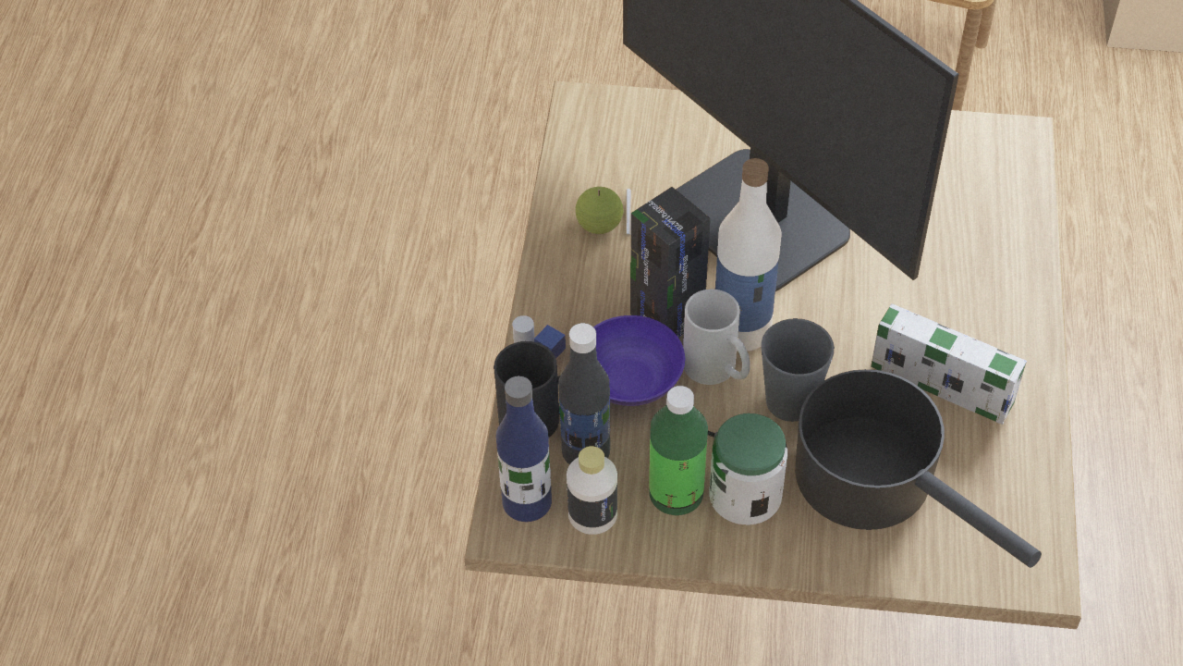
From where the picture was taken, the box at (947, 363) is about 2.18 m away.
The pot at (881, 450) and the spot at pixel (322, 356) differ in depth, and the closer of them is the pot at (881, 450).
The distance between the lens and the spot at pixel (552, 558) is 2.10 m.
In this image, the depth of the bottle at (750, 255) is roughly 2.14 m.
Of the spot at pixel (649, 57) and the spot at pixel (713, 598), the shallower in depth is the spot at pixel (649, 57).
